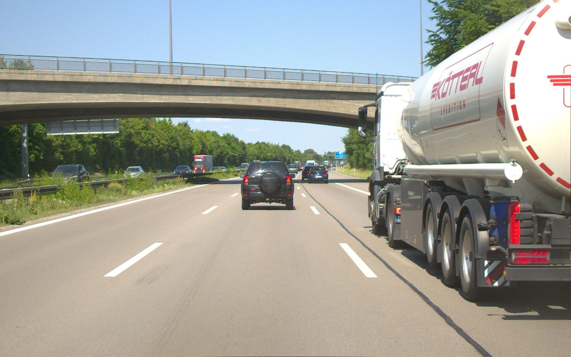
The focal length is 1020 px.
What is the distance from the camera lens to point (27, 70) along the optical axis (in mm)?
68198

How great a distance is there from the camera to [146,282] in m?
13.1

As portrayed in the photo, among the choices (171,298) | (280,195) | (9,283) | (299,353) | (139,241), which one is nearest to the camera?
(299,353)

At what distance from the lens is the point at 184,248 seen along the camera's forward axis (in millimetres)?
18717

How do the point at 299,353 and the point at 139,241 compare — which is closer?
the point at 299,353

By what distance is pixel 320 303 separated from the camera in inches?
443

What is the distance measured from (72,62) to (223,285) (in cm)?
5979

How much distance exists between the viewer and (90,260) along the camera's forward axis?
16.1 m

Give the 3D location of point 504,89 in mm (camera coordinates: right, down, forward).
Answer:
(2198, -847, 10126)

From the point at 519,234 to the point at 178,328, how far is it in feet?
10.8

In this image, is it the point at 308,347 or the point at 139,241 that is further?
the point at 139,241

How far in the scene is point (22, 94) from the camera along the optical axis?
68.4 m

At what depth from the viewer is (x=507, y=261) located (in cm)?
966

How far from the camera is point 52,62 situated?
69.2 metres

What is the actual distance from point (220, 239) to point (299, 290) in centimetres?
824

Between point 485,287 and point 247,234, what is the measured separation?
12.1 meters

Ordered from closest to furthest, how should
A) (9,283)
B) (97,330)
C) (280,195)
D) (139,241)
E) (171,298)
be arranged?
(97,330) → (171,298) → (9,283) → (139,241) → (280,195)

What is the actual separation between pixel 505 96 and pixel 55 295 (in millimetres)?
5592

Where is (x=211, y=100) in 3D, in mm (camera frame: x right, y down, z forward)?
(-5547, -5725, 78530)

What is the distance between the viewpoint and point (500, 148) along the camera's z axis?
10919mm

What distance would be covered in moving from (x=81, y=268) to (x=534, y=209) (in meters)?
7.82

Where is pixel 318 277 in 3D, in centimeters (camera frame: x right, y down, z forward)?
(48, 139, 1400)

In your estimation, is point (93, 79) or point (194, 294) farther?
point (93, 79)
